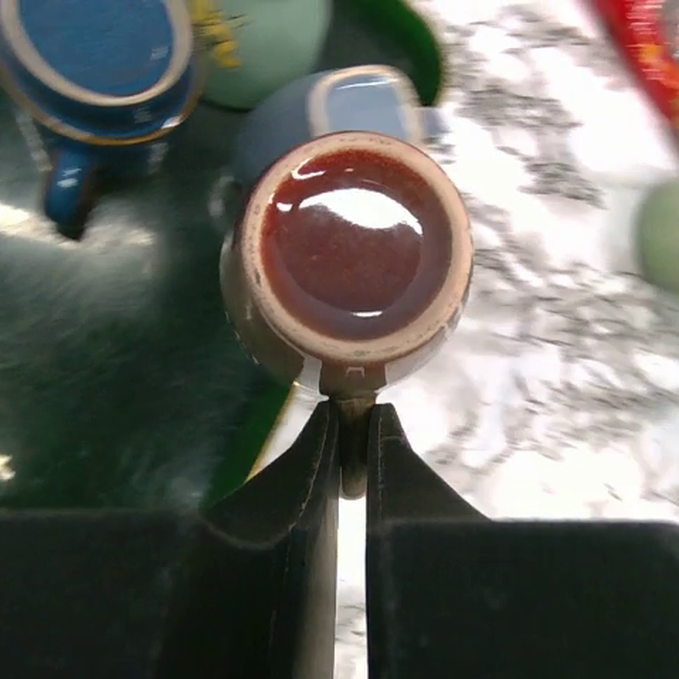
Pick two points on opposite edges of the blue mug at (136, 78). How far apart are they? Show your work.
Actual size ≈ 5.4 cm
Endpoints: (33, 118), (195, 56)
Size in pixels = sqrt((195 - 33)^2 + (118 - 56)^2) = 173 px
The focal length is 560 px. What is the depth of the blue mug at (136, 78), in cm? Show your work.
Distance = focal length * actual size / size in pixels = 560 * 5.4 / 173 = 17.5 cm
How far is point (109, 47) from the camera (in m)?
0.166
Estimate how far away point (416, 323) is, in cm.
10.5
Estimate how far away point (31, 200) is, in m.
0.229
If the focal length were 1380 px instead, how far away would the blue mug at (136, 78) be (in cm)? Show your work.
Distance = focal length * actual size / size in pixels = 1380 * 5.4 / 173 = 43.1 cm
